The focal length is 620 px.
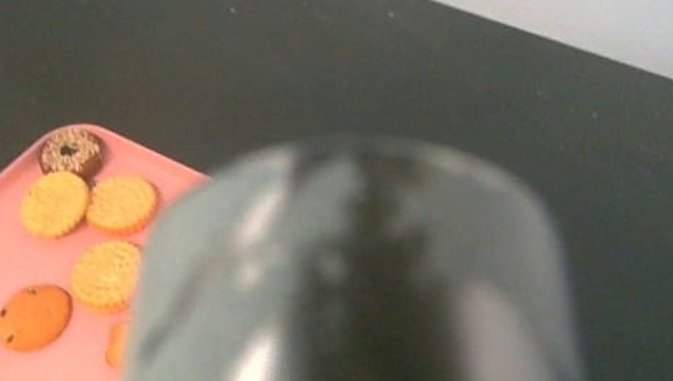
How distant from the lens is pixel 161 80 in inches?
20.13

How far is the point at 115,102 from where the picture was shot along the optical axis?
489 mm

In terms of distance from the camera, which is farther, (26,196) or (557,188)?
(557,188)

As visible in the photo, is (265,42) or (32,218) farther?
(265,42)

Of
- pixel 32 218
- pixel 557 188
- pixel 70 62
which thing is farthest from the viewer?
pixel 70 62

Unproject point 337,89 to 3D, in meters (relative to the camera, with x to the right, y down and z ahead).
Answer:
(0.000, -0.086, 0.524)

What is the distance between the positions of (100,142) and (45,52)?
0.140m

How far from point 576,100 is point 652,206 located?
117mm

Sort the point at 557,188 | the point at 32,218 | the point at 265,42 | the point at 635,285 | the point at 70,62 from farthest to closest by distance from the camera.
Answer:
the point at 265,42 > the point at 70,62 > the point at 557,188 > the point at 635,285 > the point at 32,218

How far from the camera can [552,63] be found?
0.574m

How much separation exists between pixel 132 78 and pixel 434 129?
0.255m

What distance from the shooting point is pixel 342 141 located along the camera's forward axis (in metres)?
0.485

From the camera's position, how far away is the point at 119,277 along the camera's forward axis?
37.4cm

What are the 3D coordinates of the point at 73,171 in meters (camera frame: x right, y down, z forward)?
(-0.182, -0.013, 0.417)

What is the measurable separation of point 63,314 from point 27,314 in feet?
0.069

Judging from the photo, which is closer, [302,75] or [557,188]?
[557,188]

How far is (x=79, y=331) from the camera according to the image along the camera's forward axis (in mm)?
360

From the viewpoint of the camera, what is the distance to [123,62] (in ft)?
1.712

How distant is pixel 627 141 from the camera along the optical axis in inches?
20.31

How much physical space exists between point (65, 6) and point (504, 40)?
42.1 cm

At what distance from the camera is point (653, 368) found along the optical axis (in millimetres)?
388

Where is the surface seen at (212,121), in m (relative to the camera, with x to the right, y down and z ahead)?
(-0.099, -0.055, 0.486)

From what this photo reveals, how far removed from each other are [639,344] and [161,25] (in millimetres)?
458
